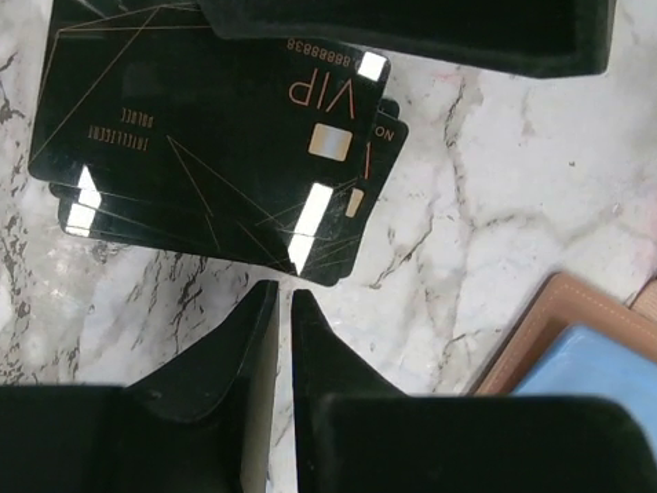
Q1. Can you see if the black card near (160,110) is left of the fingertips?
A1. yes

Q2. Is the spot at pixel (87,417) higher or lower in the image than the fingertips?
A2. lower

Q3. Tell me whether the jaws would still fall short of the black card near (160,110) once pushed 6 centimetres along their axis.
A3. no

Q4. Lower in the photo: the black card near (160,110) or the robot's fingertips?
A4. the robot's fingertips

